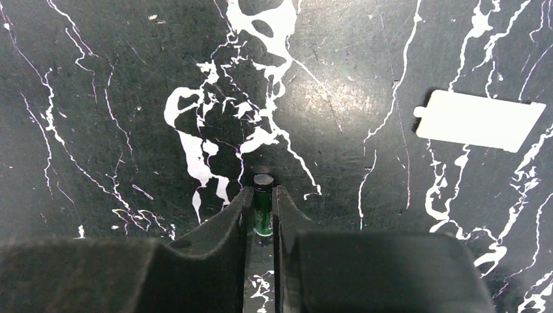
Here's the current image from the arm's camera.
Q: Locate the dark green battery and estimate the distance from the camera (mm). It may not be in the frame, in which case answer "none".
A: (263,207), 148 mm
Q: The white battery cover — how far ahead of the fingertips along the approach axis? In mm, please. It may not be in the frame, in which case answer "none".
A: 22
